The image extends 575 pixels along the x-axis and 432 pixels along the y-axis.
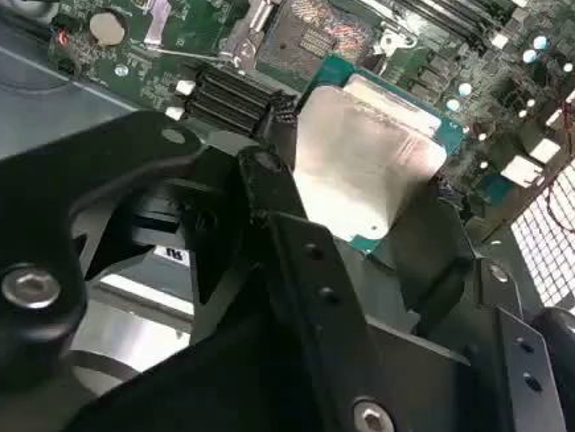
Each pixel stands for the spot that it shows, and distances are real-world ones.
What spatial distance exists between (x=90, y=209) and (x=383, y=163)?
0.086 meters

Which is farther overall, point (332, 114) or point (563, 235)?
point (563, 235)

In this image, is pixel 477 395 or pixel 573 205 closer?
pixel 477 395

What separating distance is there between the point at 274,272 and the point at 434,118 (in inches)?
3.03

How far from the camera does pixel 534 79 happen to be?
1.018 ft

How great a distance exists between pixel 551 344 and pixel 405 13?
0.775 feet

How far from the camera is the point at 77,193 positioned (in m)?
0.079

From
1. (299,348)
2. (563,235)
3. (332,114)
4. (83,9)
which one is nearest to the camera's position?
(299,348)

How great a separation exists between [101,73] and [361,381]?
0.314 m

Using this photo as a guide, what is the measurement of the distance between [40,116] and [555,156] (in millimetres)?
302

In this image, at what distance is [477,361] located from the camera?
0.294ft

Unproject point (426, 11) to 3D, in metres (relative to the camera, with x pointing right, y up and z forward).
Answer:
(0.079, 0.117, 0.291)

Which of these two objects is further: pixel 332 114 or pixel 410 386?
pixel 332 114

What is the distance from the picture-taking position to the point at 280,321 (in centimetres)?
7.7

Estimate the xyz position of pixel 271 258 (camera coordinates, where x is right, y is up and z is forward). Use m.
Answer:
(-0.002, -0.007, 0.086)

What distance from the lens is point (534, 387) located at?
0.083 m

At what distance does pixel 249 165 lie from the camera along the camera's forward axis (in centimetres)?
11.0

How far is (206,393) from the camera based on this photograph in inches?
2.58

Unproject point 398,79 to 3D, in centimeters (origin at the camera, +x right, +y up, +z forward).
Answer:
(6.9, 8.4, 31.9)

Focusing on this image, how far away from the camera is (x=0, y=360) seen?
0.059m

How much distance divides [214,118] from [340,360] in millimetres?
291

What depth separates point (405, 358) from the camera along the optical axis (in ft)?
0.274

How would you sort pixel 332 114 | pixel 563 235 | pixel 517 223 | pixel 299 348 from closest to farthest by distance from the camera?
pixel 299 348 < pixel 332 114 < pixel 563 235 < pixel 517 223
